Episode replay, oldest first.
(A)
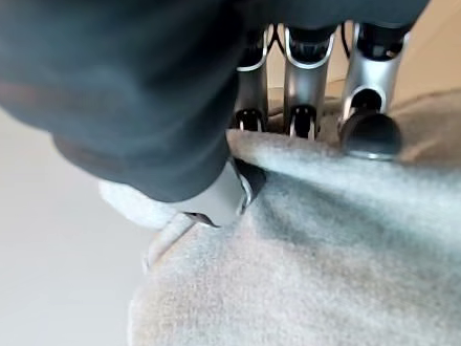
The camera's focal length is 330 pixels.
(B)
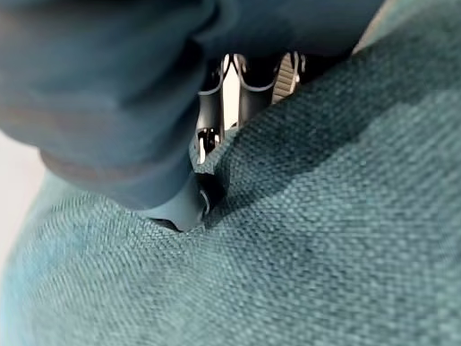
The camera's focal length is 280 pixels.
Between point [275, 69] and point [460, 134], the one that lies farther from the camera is point [275, 69].
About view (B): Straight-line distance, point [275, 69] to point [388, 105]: 4.4 cm.
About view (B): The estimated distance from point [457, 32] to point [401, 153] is 3.2 cm.
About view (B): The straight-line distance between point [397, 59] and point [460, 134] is 2.8 cm.
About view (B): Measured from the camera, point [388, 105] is 8.2 cm away.
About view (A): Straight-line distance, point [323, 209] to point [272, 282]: 3.1 cm.
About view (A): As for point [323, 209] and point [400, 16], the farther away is point [323, 209].
